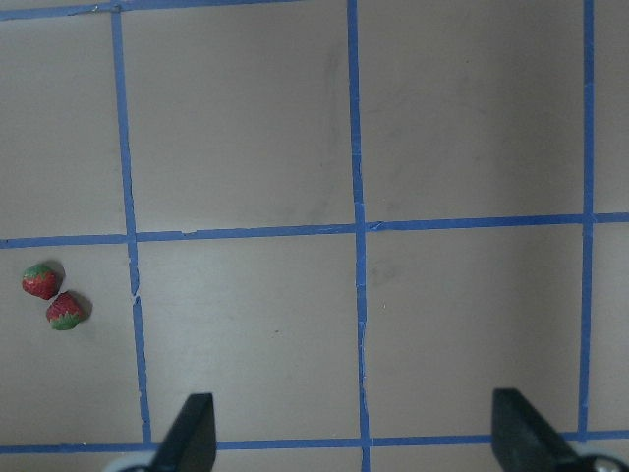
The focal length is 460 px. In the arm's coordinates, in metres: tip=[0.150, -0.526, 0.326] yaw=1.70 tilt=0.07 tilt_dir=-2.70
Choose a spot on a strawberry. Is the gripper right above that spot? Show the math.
Strawberry: pixel (40, 284)
Spot straight below the gripper: (338, 281)
Offset right in the image: about -0.306 m
Offset up in the image: about 0.004 m
Image right, in the arm's axes = (cos(yaw), sin(yaw)) = (cos(1.70), sin(1.70)) = (-0.129, 0.992)
Image up, in the arm's axes = (-sin(yaw), cos(yaw)) = (-0.992, -0.129)
Move = offset right * image right + offset up * image up = -0.306 * (-0.129, 0.992) + 0.004 * (-0.992, -0.129) = (0.036, -0.304) m
New position = tip + move = (0.150, -0.526) + (0.036, -0.304) = (0.186, -0.830) m
Distance to move = sqrt(0.036^2 + (-0.304)^2) = 0.306 m
Lined up (within 0.02 m)? 0.306 >= 0.02, so no
